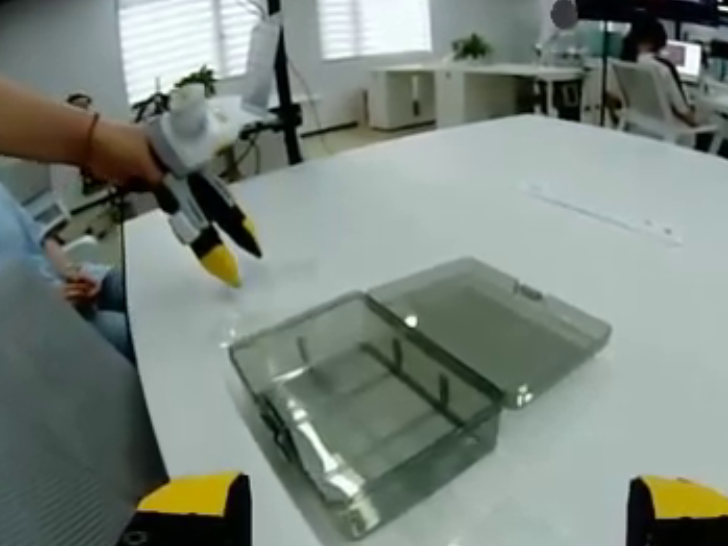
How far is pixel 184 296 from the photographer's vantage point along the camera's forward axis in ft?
1.583

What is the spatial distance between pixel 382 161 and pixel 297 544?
0.773m

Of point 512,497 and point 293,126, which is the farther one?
point 293,126

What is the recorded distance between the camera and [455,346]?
303 millimetres

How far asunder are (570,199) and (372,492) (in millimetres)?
550

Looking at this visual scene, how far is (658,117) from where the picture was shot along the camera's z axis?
1686 mm

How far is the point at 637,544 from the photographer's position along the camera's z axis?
0.101m

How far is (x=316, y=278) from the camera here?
0.478 m

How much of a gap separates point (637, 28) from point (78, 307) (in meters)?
2.427

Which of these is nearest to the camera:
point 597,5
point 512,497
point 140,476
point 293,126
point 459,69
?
point 512,497

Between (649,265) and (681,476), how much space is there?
28.1 cm

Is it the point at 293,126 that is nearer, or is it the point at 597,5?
the point at 293,126

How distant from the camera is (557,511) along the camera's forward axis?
0.200m

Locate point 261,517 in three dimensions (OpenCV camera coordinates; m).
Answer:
(-0.065, 0.142, 0.228)

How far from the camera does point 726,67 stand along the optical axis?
4341 millimetres

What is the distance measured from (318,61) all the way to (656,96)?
4.235 meters

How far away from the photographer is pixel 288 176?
0.874 m

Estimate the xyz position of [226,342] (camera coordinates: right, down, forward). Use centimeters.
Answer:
(-12.8, 6.3, 39.1)

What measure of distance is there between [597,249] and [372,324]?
0.951ft

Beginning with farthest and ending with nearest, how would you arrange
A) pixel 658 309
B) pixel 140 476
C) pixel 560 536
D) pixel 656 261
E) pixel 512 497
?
pixel 656 261
pixel 658 309
pixel 140 476
pixel 512 497
pixel 560 536

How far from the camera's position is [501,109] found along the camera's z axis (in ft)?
13.066

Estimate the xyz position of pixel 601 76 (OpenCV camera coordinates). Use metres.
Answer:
(2.133, -1.882, 3.386)

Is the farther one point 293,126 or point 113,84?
point 113,84
